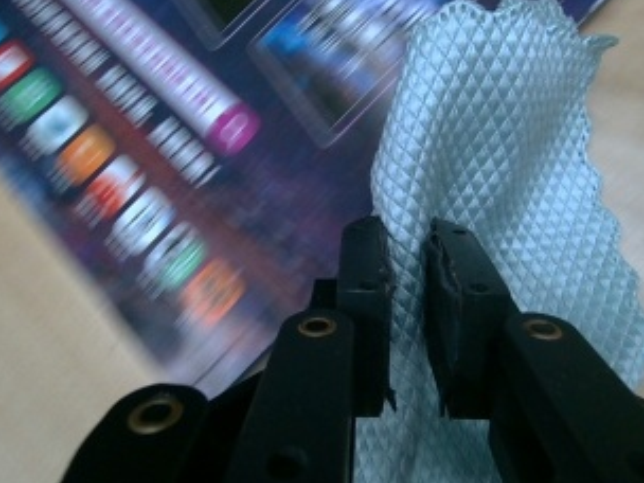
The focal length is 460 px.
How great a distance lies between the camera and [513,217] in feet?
0.320

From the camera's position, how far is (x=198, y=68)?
142mm

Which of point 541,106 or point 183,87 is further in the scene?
point 183,87

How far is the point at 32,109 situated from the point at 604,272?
17.1 centimetres

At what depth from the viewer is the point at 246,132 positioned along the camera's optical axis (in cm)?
13.3

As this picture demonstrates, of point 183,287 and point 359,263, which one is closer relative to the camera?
point 359,263

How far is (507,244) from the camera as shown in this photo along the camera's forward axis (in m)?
0.097

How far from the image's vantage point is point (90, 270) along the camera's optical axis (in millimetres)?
139

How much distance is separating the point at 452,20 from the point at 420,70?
1.1 centimetres

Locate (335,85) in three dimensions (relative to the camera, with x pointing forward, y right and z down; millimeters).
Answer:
(129, 4, -44)

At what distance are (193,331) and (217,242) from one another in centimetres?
2.5

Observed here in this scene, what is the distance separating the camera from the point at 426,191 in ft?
0.300

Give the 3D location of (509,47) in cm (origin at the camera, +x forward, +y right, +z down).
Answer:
(8.6, 3.6, -3.8)

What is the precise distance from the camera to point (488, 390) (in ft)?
0.236

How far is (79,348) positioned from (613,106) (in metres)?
0.160

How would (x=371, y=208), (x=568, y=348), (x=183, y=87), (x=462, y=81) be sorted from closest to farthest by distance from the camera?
(x=568, y=348) → (x=462, y=81) → (x=371, y=208) → (x=183, y=87)

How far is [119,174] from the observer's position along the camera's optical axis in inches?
5.61

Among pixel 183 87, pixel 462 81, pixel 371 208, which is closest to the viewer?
pixel 462 81

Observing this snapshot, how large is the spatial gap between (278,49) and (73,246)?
0.083 meters

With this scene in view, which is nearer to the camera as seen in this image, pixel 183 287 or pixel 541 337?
pixel 541 337

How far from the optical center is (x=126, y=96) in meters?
0.148

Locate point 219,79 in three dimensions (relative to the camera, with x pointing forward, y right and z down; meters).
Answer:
(0.139, -0.030, -0.048)
